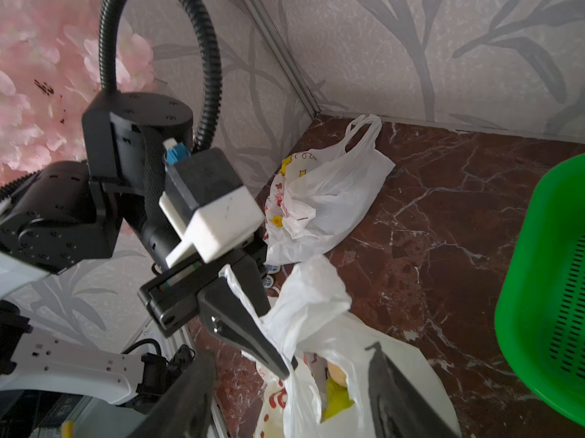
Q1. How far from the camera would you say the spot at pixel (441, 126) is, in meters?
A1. 0.525 meters.

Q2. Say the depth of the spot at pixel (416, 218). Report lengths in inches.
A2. 18.1 inches.

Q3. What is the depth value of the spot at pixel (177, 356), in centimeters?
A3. 60.3 centimeters.

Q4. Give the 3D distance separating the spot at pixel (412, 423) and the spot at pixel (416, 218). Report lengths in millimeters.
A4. 446 millimeters.

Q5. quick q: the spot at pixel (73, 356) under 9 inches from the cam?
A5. No.

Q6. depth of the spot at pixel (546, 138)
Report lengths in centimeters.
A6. 40.8 centimeters.

